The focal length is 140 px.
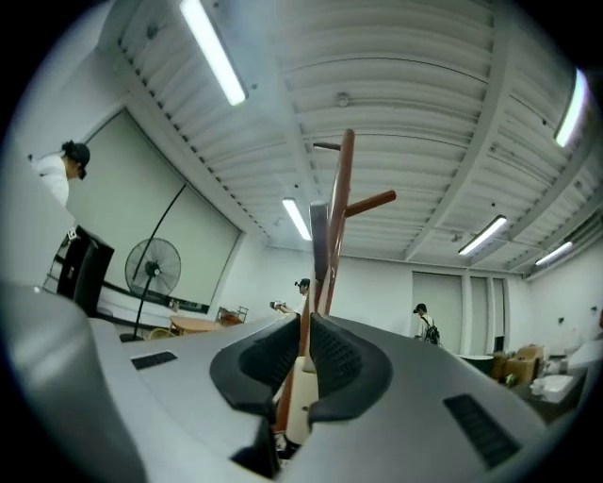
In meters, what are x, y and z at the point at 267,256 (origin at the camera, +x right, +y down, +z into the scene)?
(-1.513, 0.712, 5.941)

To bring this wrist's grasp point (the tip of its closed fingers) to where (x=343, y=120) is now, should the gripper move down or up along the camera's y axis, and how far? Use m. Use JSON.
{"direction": "up", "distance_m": 1.800}

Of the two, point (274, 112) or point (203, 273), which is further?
point (203, 273)

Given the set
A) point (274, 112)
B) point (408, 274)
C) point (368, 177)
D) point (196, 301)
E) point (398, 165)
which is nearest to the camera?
point (274, 112)

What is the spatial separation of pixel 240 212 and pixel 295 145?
10.198 ft

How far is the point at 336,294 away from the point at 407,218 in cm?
319.9

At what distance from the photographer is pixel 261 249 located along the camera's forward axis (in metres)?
5.815

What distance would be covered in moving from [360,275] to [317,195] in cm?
324.1

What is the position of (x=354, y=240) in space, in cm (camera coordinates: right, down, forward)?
(174.0, 2.2, 459.3)

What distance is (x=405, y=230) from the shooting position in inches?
136.75

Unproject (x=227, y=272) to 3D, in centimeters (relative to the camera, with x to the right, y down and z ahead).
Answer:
(-257.5, 112.3, 449.5)

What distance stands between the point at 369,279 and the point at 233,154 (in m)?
5.328

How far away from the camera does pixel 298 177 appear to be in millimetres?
2887

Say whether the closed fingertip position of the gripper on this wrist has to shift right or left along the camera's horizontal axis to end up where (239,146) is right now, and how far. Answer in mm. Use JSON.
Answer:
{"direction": "left", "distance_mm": 1259}

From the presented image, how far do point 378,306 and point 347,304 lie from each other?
1014 millimetres

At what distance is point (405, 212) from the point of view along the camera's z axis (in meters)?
2.931

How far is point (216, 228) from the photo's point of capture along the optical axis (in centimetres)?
409.2

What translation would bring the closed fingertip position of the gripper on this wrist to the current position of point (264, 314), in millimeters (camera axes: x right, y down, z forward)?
(-1385, 2680, 4629)

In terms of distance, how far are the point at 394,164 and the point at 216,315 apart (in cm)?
615.1

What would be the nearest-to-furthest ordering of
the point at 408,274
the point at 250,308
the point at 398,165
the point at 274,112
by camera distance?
the point at 274,112, the point at 398,165, the point at 408,274, the point at 250,308

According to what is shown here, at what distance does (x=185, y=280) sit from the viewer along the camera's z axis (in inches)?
129.86

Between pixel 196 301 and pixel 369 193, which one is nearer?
pixel 369 193

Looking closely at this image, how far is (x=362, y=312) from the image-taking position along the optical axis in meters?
4.064

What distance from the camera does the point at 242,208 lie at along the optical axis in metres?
4.475

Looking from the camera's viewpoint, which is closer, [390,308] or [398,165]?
[398,165]

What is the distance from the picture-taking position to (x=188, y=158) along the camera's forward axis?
8.560 feet

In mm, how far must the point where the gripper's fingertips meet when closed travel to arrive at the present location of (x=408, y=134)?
2682
